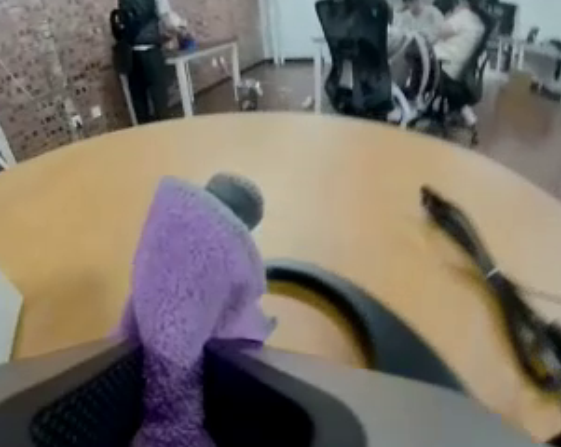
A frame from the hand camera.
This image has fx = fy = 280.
- Straight-line distance, the surface at <282, 336> to the surface at <308, 254>?
- 7.1 centimetres
- Guess how far the surface at <297, 187> is from the lens.
- 28.3 centimetres
- Where along the depth axis is the surface at <310, 88>, counting from the camera?
- 318.7 centimetres
- What's the z-distance of the surface at <17, 71> from the camera?
- 122.0 centimetres
- From where this photo was taken, how far away is the surface at <336, 241>?
- 22.8 centimetres
- What's the camera's distance to the surface at <122, 114>?
- 232.2 centimetres
